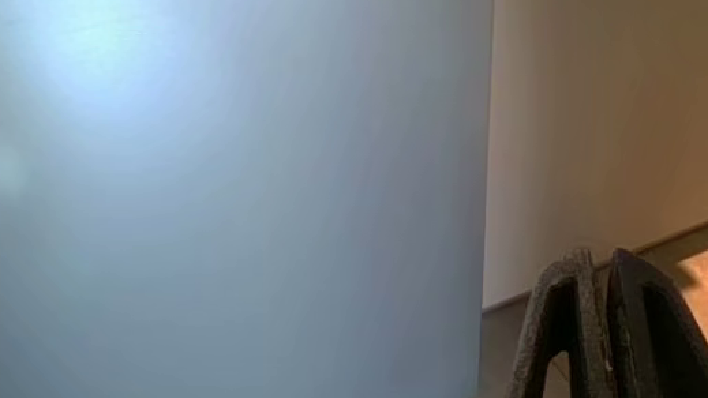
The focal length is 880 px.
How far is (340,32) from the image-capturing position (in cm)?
76.0

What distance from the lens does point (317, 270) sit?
90.9cm

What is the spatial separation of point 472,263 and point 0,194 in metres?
0.48

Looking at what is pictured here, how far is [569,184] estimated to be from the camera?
43.12 inches

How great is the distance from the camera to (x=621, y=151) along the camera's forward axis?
43.26 inches

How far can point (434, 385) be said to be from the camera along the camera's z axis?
1.12 metres

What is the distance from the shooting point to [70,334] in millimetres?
836

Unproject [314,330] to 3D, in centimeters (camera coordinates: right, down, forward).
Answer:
(-4.1, 13.9, 96.2)

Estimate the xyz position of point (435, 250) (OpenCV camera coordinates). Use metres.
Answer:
(0.088, 0.054, 0.966)

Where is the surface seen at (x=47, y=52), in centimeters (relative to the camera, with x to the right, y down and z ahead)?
(-20.6, -9.8, 68.0)

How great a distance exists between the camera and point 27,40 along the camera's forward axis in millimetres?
670

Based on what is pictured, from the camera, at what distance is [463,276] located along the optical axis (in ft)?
3.32

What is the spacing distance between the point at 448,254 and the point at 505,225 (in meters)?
0.14

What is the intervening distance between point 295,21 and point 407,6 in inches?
3.83

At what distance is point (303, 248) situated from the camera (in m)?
0.88

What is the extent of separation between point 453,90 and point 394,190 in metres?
0.11

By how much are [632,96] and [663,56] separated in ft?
0.19

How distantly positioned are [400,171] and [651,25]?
34.8 centimetres
